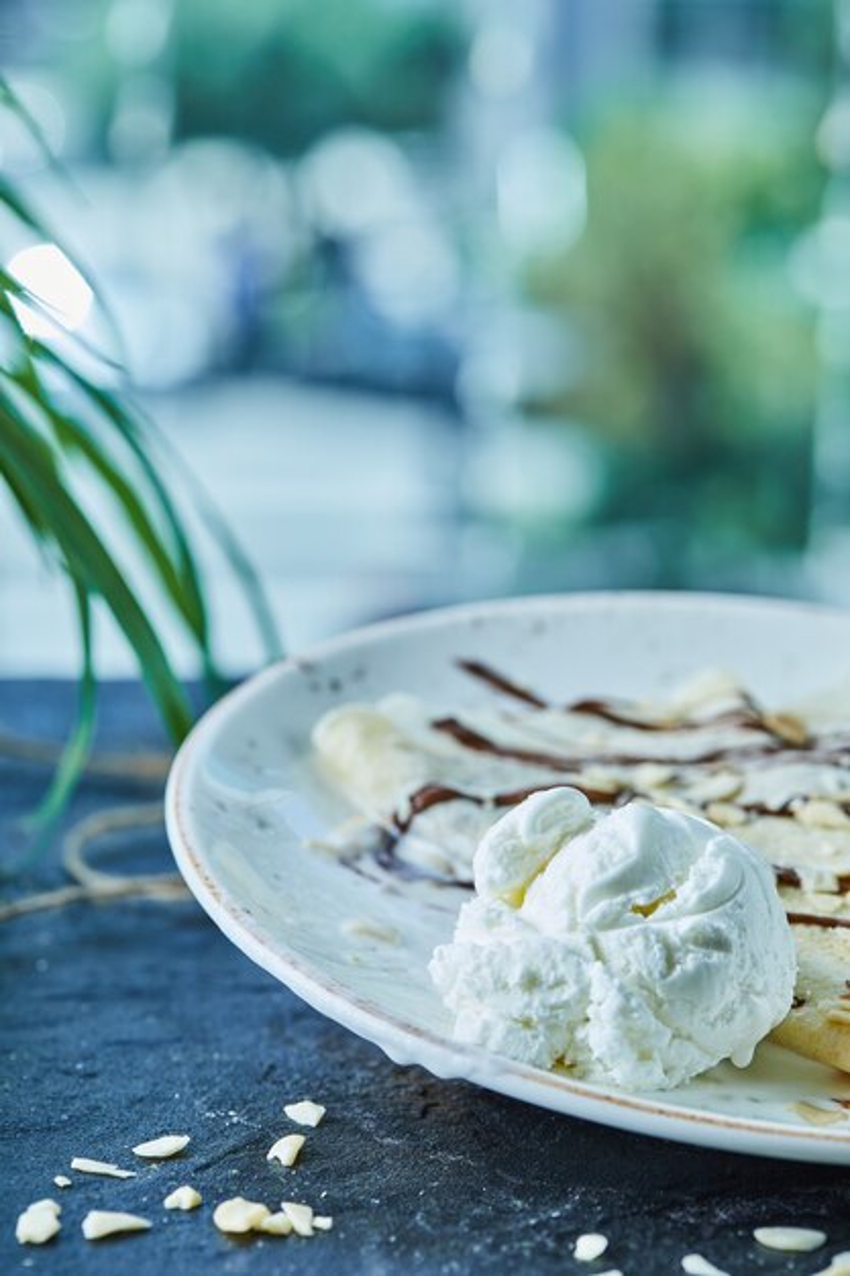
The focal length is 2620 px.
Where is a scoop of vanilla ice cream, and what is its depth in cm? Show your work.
Pixel: (618, 942)
Edges: (455, 930), (793, 963)
Span in the image = √((793 - 455)² + (963 - 930)²) = 340 px
True span ≈ 5.9 cm
Depth = focal length × true span / span in the image = 2620 × 5.9 / 340 = 45.5 cm
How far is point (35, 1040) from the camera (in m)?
0.516
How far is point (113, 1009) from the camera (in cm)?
53.1
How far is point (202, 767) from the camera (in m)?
0.552
